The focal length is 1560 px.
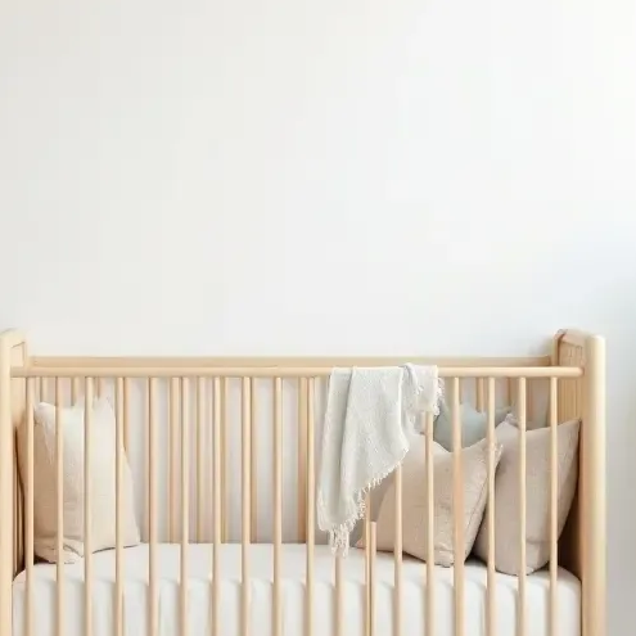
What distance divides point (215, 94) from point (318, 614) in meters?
1.20

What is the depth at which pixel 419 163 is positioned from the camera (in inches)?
140

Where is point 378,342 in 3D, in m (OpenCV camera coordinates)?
(0.14, 0.06, 3.55)

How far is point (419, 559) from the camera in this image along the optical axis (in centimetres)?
322

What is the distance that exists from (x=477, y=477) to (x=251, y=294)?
27.8 inches

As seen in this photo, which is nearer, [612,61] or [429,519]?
[429,519]

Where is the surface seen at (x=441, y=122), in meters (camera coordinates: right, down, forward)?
(0.28, -0.44, 3.55)

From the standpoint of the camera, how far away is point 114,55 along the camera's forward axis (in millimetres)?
3502

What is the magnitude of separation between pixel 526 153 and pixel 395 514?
90 cm

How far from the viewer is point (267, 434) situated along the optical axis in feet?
11.6

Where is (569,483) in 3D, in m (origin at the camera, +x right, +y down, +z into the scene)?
(0.51, 0.33, 3.16)

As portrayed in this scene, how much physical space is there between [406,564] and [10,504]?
0.80 meters

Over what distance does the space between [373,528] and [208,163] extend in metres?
0.99

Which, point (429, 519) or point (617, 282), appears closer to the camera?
point (429, 519)

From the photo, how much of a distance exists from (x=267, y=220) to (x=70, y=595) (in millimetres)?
978

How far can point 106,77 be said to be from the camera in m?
3.50

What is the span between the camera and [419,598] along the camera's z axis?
10.1ft

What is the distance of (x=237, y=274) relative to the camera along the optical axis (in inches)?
139

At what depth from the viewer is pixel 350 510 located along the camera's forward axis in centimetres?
301

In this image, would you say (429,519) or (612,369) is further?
(612,369)

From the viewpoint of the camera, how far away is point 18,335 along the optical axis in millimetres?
3229
